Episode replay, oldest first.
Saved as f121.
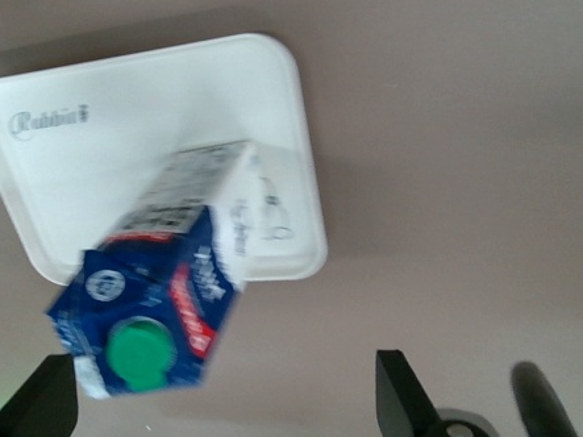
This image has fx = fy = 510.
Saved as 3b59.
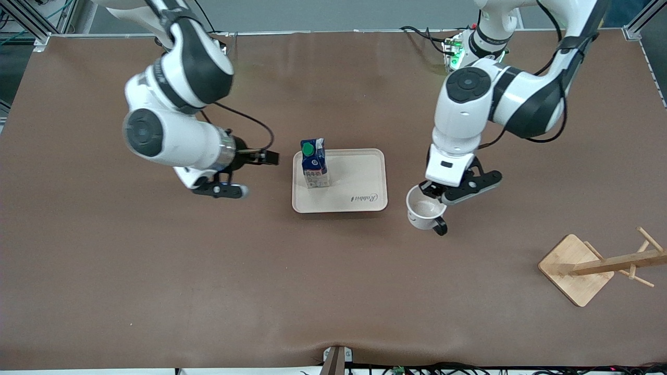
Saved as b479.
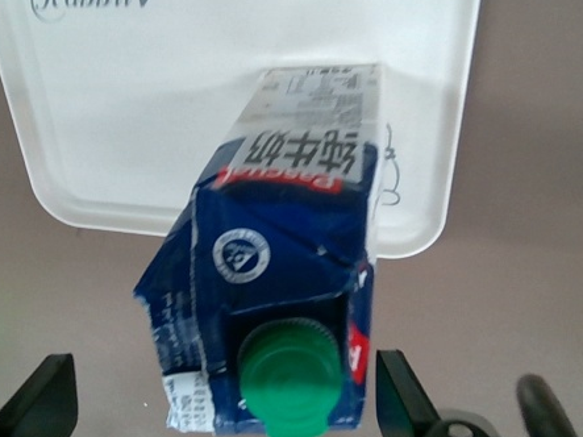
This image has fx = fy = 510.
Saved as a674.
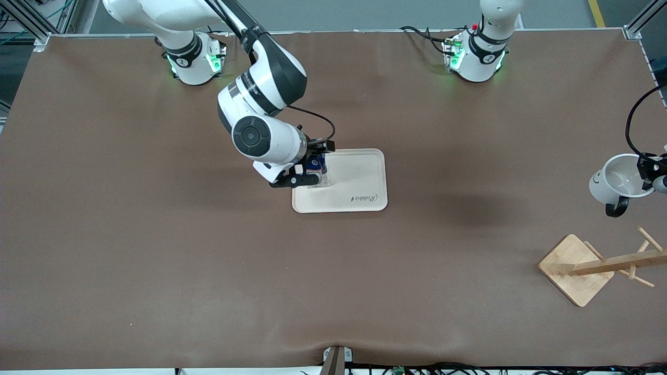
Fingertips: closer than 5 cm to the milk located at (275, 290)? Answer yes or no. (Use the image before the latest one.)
Yes
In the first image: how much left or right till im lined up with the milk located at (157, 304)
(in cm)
left by 4.2
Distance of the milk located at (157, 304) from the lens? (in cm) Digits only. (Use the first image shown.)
26.6
